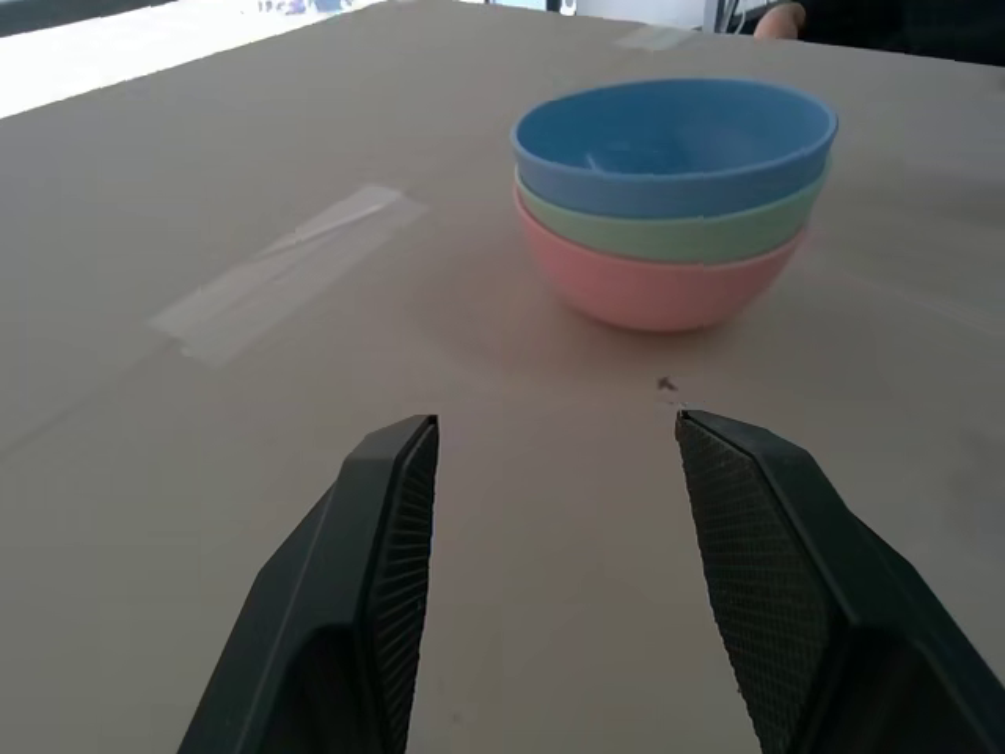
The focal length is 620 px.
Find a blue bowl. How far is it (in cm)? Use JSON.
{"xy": [671, 148], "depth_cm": 31.9}
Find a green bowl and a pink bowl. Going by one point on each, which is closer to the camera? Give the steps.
Green bowl: at (745, 234), depth ≈ 23.9 cm
Pink bowl: at (633, 294), depth ≈ 26.4 cm
Compare the depths: 23.9 < 26.4
Closer: green bowl
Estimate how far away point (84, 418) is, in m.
0.27
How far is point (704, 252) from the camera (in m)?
0.24
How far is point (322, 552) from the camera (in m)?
0.07
